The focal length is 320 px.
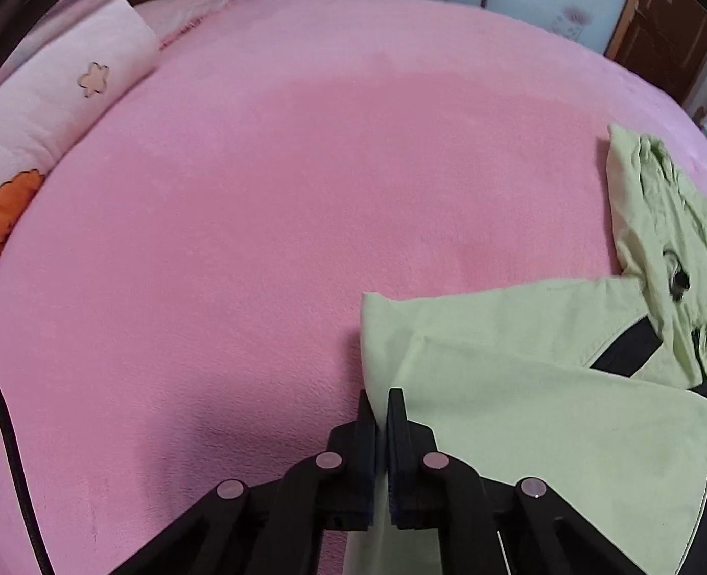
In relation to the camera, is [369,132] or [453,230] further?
[369,132]

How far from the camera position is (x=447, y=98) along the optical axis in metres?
0.223

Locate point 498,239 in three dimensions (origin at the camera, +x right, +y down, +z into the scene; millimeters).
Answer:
(78, -27, 158)

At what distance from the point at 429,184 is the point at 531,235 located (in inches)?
2.61

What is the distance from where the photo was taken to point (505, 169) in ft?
0.607

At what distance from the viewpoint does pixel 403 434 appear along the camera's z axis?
0.278ft

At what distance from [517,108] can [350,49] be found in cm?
18.3

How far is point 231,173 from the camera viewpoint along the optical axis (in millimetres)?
178

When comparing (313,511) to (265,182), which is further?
(265,182)

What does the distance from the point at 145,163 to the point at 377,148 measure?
171 millimetres

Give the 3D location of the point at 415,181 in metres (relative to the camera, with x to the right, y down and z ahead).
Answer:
(0.035, -0.063, 0.176)

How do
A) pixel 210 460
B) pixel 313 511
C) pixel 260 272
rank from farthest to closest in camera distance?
pixel 260 272 → pixel 210 460 → pixel 313 511

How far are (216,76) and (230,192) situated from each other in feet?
0.631

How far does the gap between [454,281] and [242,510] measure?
5.09 inches

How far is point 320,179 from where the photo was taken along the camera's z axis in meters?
0.175

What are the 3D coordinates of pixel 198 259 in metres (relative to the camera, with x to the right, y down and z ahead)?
(-0.081, -0.016, 0.151)

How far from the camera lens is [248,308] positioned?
140 mm

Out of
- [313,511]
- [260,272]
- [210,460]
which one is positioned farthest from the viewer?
[260,272]

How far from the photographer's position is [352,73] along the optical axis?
23.6cm

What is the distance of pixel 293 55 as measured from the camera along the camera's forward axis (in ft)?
0.866

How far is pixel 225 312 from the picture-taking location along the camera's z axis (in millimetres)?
139

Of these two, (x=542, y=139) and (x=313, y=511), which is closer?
(x=313, y=511)

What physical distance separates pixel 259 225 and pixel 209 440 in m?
0.108
